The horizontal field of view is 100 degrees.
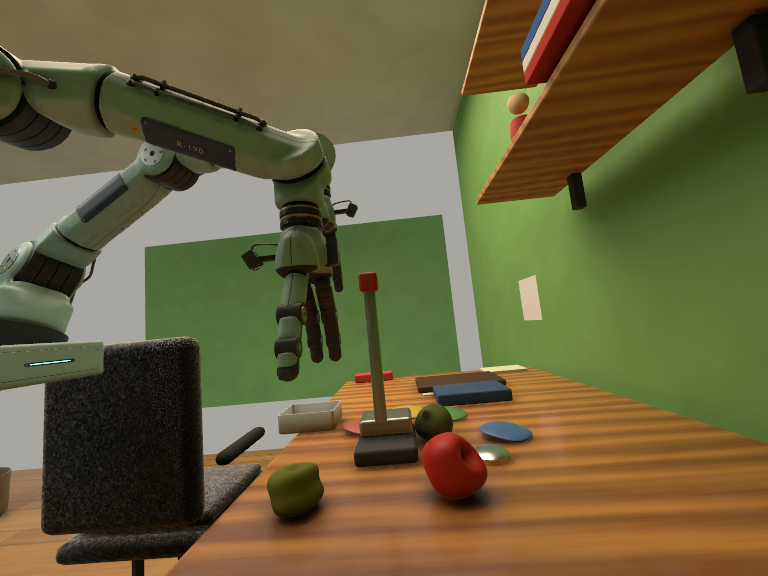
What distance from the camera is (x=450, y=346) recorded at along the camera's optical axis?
5020 millimetres

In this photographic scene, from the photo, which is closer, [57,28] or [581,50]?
[581,50]

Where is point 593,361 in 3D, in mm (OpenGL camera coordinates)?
(723, -254, -1119)

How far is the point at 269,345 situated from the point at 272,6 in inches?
172.89

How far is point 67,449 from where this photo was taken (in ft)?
2.879

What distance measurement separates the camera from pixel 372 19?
5.963 feet

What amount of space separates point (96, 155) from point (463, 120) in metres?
3.133

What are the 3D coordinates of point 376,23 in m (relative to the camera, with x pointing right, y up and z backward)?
(-0.043, 1.503, -1.844)

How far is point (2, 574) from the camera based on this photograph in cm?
154.5

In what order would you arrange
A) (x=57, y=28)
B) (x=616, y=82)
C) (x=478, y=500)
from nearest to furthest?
(x=478, y=500), (x=616, y=82), (x=57, y=28)

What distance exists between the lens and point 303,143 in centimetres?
44.9

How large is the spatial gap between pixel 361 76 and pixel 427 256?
3.237 m

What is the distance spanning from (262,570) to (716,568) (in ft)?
1.483

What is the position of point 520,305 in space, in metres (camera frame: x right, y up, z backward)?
(0.731, -0.094, -1.738)

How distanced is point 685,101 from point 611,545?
851 millimetres

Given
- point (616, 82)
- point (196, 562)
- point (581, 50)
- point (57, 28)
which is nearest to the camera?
point (196, 562)

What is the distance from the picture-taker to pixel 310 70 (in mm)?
2128

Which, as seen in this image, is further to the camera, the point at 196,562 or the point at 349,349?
the point at 349,349

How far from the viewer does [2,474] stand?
2272 mm

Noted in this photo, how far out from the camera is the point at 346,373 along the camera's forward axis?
16.584 feet

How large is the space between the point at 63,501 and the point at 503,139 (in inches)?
86.78

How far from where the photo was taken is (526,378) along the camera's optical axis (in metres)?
1.267
